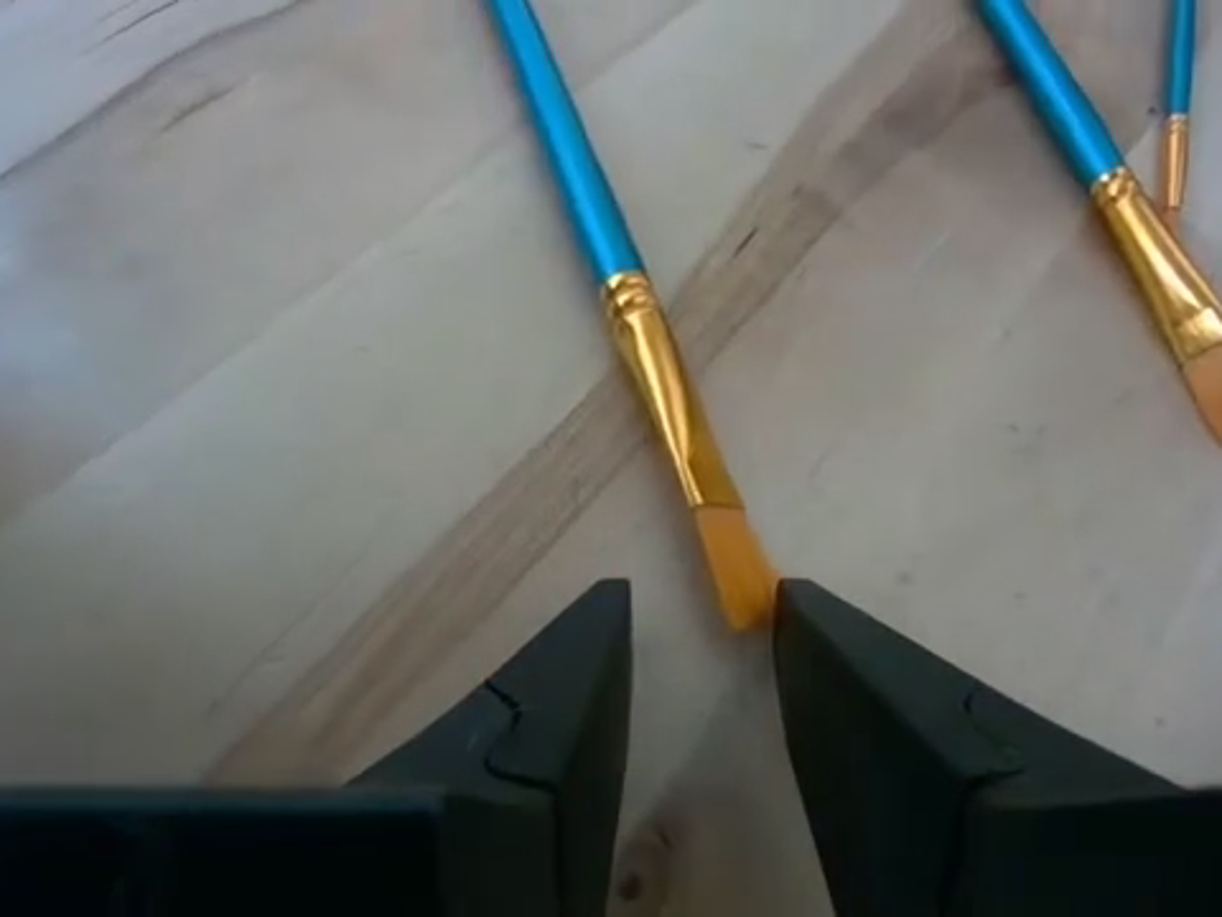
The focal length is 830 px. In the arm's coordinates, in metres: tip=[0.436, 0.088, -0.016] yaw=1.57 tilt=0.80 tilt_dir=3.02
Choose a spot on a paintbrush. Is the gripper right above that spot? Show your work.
Paintbrush: at (635, 317)
Going straight down, the gripper lands at: (707, 612)
Offset right in the picture ≈ -0.010 m
Offset up in the picture ≈ 0.043 m
Picture right, in the arm's axes = (cos(yaw), sin(yaw)) = (cos(1.57), sin(1.57)) = (0.001, 1.000)
Picture up, in the arm's axes = (-sin(yaw), cos(yaw)) = (-1.000, 0.001)
Move = offset right × picture right + offset up × picture up = -0.010 × (0.001, 1.000) + 0.043 × (-1.000, 0.001) = (-0.043, -0.010) m
Goal = tip + move = (0.436, 0.088) + (-0.043, -0.010) = (0.393, 0.078) m
Distance to move = √((-0.043)² + (-0.010)²) = 0.044 m
Lined up (within 0.02 m)? 0.044 ≥ 0.02, so no
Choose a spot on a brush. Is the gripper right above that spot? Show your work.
Brush: at (1177, 92)
Going straight down, the gripper lands at: (707, 612)
Offset right in the picture ≈ 0.102 m
Offset up in the picture ≈ 0.110 m
Picture right, in the arm's axes = (cos(yaw), sin(yaw)) = (cos(1.57), sin(1.57)) = (0.001, 1.000)
Picture up, in the arm's axes = (-sin(yaw), cos(yaw)) = (-1.000, 0.001)
Move = offset right × picture right + offset up × picture up = 0.102 × (0.001, 1.000) + 0.110 × (-1.000, 0.001) = (-0.110, 0.102) m
Goal = tip + move = (0.436, 0.088) + (-0.110, 0.102) = (0.326, 0.190) m
Distance to move = √((-0.110)² + 0.102²) = 0.150 m
Lined up (within 0.02 m)? 0.150 ≥ 0.02, so no
